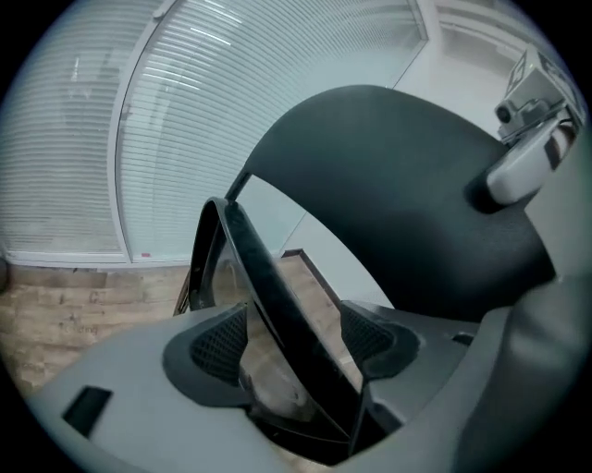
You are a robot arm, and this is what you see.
Prompt: Where along the depth axis is point <235, 243>, counting from the camera?
(1) 12.8 centimeters
(2) 6.1 centimeters
Response: (1) 12.8 centimeters

Prompt: Say the depth of point <234, 143>.
(1) 23.0 centimeters
(2) 48.4 centimeters
(3) 33.4 centimeters
(4) 70.2 centimeters
Response: (2) 48.4 centimeters

Prompt: camera to point <366, 293> distance pls
(1) 100.9 centimeters
(2) 53.1 centimeters
Response: (1) 100.9 centimeters

Prompt: Taking 110 centimeters as the threshold, is point <252, 189> beyond it from the camera?
(1) No
(2) Yes
Response: (1) No

Prompt: Is the gap between the camera and point <290, 201> smaller than 220 centimeters?
(1) Yes
(2) No
Response: (1) Yes

Prompt: From this vantage point, how far off is point <248, 193>?
(1) 26.9 centimeters
(2) 69.2 centimeters
(3) 110.9 centimeters
(4) 43.2 centimeters
Response: (2) 69.2 centimeters

Prompt: Calculate the distance from point <366, 293> to point <248, 193>.
(1) 180.0 centimeters
(2) 111.7 centimeters
Response: (2) 111.7 centimeters

